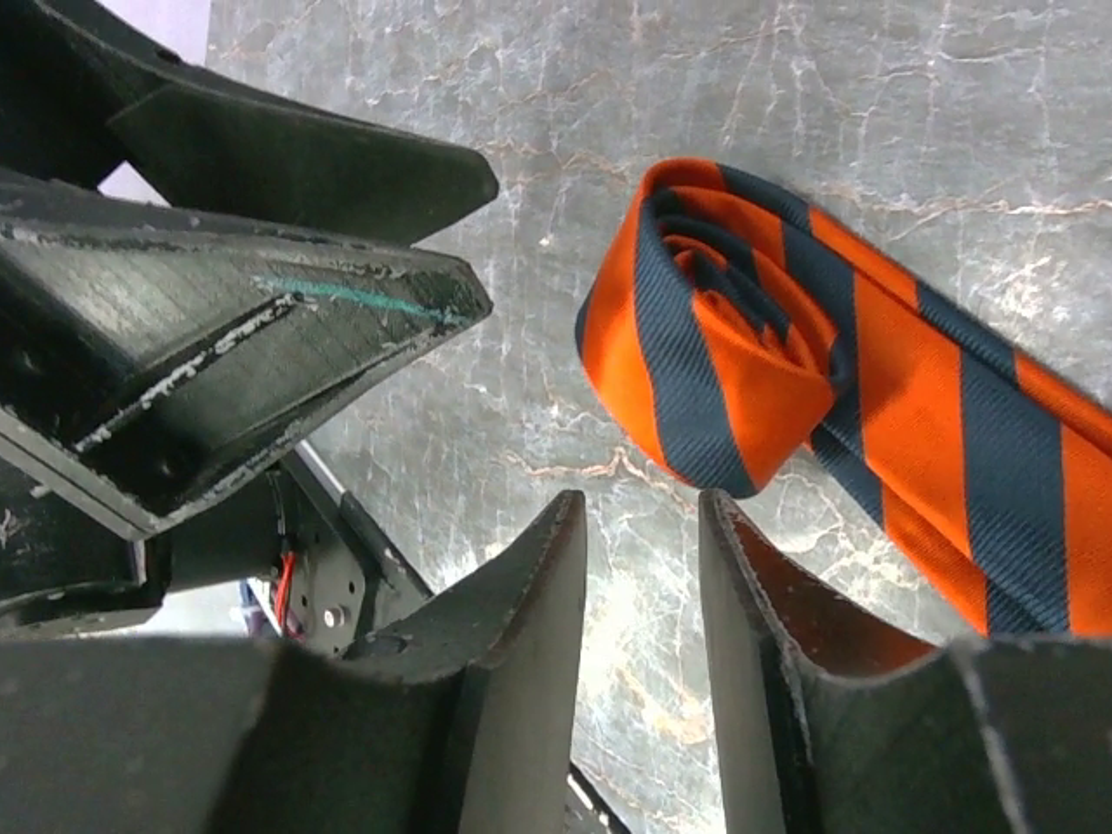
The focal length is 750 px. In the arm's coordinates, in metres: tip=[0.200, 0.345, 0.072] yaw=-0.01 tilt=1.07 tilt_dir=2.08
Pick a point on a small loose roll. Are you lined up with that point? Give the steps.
Small loose roll: pixel (725, 337)
Spot straight below the gripper: (803, 479)
Error right in the picture ≈ 0.010 m, ignoring height (the point only appears left of the landing spot because of the viewpoint)
Error up in the picture ≈ 0.033 m
Picture right, in the arm's axes = (cos(yaw), sin(yaw)) = (cos(-0.01), sin(-0.01)) = (1.000, -0.010)
Picture up, in the arm's axes = (-sin(yaw), cos(yaw)) = (0.010, 1.000)
Move = error right · picture right + error up · picture up = 0.010 · (1.000, -0.010) + 0.033 · (0.010, 1.000) = (0.010, 0.033) m
New position = tip + move = (0.200, 0.345) + (0.010, 0.033) = (0.210, 0.378) m
Distance to move = √(0.010² + 0.033²) = 0.034 m
Lined up (within 0.02 m)? 0.034 ≥ 0.02, so no
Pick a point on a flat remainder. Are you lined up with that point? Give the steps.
Flat remainder: pixel (1029, 487)
Spot straight below the gripper: (803, 479)
Error right in the picture ≈ 0.058 m
Error up in the picture ≈ 0.003 m
Picture right, in the arm's axes = (cos(yaw), sin(yaw)) = (cos(-0.01), sin(-0.01)) = (1.000, -0.010)
Picture up, in the arm's axes = (-sin(yaw), cos(yaw)) = (0.010, 1.000)
Move = error right · picture right + error up · picture up = 0.058 · (1.000, -0.010) + 0.003 · (0.010, 1.000) = (0.058, 0.002) m
New position = tip + move = (0.200, 0.345) + (0.058, 0.002) = (0.258, 0.347) m
Distance to move = √(0.058² + 0.002²) = 0.058 m
Lined up (within 0.02 m)? 0.058 ≥ 0.02, so no
